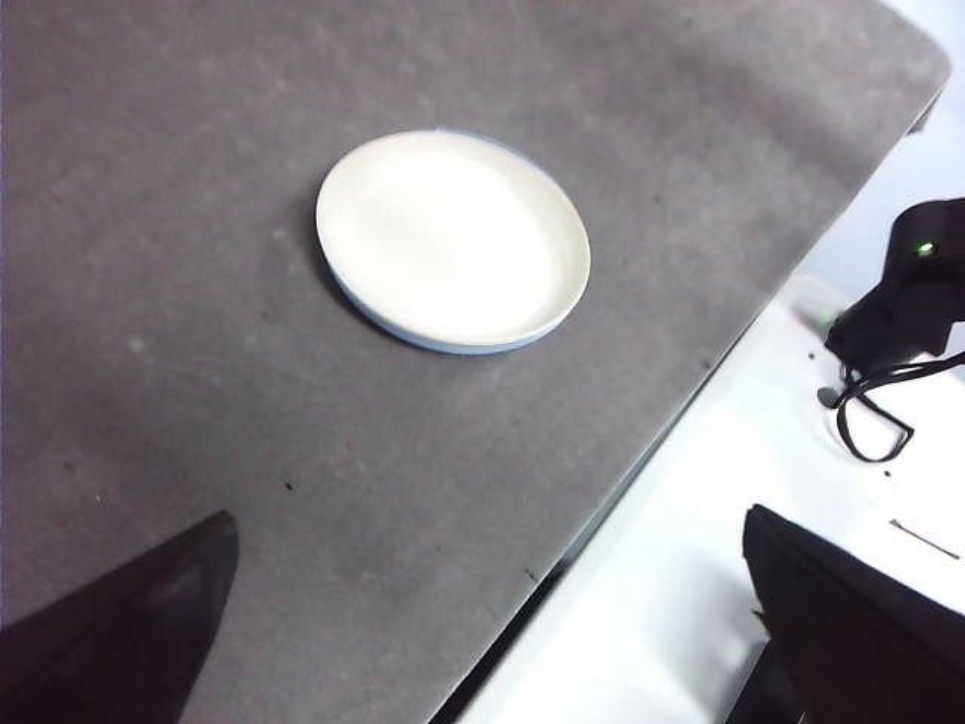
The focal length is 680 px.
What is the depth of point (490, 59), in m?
0.64
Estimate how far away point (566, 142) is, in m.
0.62
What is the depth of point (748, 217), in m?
0.62
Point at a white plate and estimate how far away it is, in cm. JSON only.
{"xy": [454, 242], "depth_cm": 52.3}
